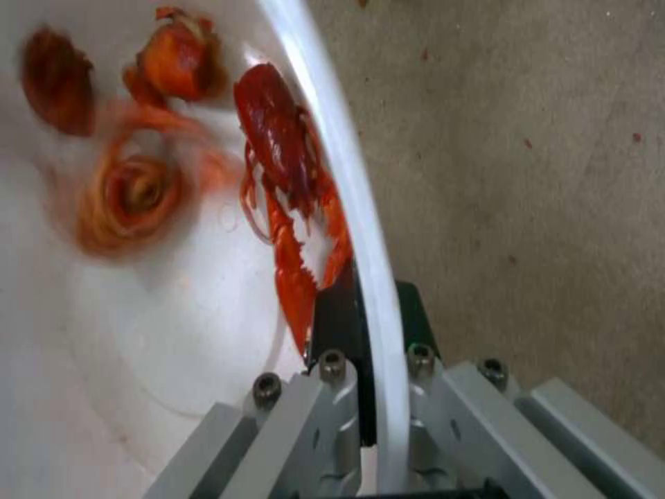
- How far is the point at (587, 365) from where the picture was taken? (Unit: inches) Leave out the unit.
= 25
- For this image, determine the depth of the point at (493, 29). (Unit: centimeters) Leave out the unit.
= 61
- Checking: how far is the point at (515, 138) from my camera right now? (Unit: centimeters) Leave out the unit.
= 62
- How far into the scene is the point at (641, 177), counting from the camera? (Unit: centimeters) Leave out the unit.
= 57
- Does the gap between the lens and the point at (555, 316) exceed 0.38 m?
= Yes
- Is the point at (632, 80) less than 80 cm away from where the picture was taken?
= Yes
